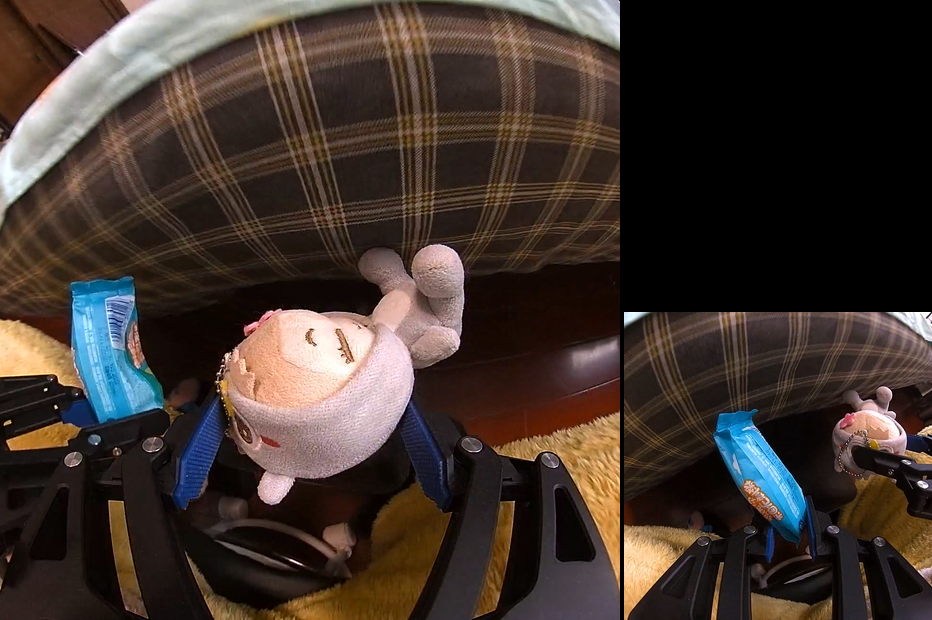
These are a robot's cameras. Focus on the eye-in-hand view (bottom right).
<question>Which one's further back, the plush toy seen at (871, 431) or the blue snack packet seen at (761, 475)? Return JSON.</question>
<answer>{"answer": "plush toy"}</answer>
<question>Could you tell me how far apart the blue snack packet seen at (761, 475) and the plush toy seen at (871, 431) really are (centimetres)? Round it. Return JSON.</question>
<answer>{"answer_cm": 10}</answer>
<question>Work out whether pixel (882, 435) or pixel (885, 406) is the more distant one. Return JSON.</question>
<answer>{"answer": "pixel (885, 406)"}</answer>
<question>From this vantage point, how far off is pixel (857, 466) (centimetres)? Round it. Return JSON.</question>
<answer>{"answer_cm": 12}</answer>
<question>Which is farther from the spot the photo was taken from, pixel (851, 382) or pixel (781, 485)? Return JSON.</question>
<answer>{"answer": "pixel (851, 382)"}</answer>
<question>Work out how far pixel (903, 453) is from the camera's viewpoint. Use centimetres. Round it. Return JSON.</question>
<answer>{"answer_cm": 11}</answer>
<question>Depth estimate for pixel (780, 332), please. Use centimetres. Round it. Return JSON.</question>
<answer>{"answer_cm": 6}</answer>
